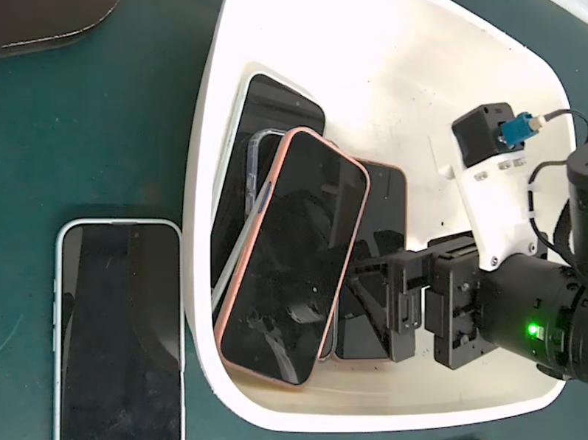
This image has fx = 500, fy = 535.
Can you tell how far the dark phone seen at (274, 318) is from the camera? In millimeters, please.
about 303 millimeters

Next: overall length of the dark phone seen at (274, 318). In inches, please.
about 5.7 inches

